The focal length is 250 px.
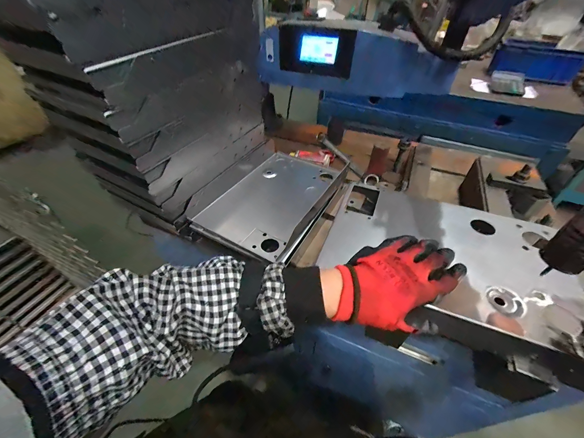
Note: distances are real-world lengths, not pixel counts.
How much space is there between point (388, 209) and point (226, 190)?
0.336 m

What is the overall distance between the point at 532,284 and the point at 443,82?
0.528 metres

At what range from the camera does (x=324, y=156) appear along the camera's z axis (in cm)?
68.0

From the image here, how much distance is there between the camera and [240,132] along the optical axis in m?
0.542

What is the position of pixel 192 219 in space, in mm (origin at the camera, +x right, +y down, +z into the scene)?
(-194, 2, 493)

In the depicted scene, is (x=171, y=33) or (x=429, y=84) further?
(x=429, y=84)

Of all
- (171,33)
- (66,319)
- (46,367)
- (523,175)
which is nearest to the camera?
(46,367)

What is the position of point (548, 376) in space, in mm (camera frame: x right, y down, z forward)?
(277, 170, 274)

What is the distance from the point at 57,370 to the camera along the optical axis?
17.4 cm

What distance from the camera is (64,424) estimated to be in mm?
171

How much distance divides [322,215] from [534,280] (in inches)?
12.40

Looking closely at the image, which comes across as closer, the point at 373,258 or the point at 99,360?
the point at 99,360

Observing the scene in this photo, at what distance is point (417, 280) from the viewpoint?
0.263m

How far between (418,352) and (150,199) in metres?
0.568

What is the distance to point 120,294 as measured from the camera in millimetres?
238

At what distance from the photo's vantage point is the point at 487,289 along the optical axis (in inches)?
11.74

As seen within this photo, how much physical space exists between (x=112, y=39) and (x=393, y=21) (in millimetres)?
600

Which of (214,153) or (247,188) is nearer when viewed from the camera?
(214,153)

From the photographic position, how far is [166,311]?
236 mm

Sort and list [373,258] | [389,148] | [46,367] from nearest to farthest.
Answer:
[46,367], [373,258], [389,148]

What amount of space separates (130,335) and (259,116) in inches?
19.79

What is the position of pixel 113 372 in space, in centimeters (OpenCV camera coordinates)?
(-13.6, 11.6, 19.2)

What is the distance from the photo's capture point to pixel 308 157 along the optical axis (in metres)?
0.687
